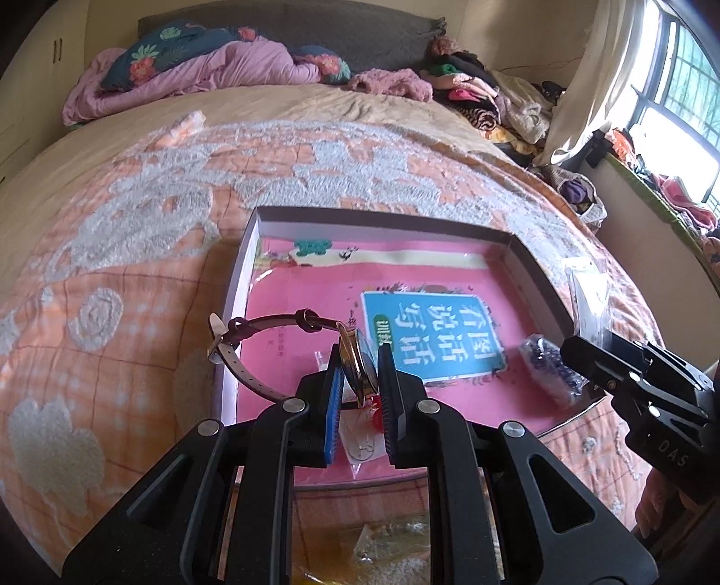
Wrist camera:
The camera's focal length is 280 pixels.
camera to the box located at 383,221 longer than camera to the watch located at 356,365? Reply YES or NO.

YES

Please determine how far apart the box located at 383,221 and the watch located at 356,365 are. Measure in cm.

approx. 19.5 centimeters

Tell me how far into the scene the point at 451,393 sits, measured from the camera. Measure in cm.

approx. 18.6 centimeters

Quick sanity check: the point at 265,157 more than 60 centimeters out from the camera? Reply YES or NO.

NO

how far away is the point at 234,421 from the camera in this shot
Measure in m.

approx. 0.143 meters

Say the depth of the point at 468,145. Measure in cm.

approx. 70.0 centimeters

